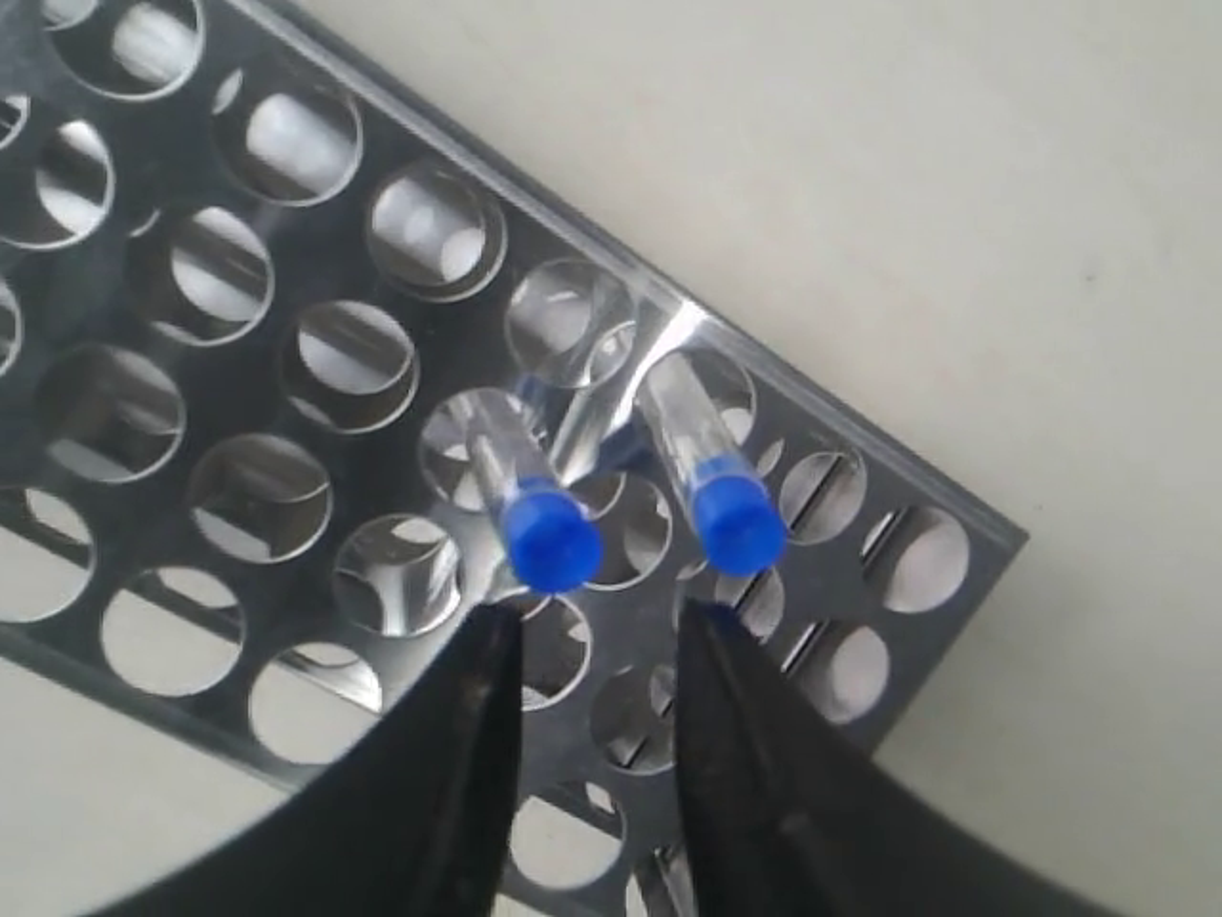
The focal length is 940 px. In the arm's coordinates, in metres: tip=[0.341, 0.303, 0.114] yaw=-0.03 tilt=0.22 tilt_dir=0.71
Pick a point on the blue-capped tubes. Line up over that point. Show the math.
Blue-capped tubes: pixel (550, 537)
Where the gripper would land: (519, 438)
Error right in the image ≈ -0.006 m (measured parallel to the ground, though from here the point appears right of the landing spot)
Error up in the image ≈ 0.015 m (measured parallel to the ground, though from here the point appears below the landing spot)
Image right, in the arm's axes = (cos(yaw), sin(yaw)) = (cos(-0.03), sin(-0.03)) = (1.000, -0.030)
Image up, in the arm's axes = (-sin(yaw), cos(yaw)) = (0.030, 1.000)
Move = error right × image right + error up × image up = -0.006 × (1.000, -0.030) + 0.015 × (0.030, 1.000) = (-0.006, 0.015) m
Goal = tip + move = (0.341, 0.303) + (-0.006, 0.015) = (0.335, 0.318) m
Length of the move = √((-0.006)² + 0.015²) = 0.016 m
Lined up before moving (within 0.02 m)? 0.016 < 0.02, so yes
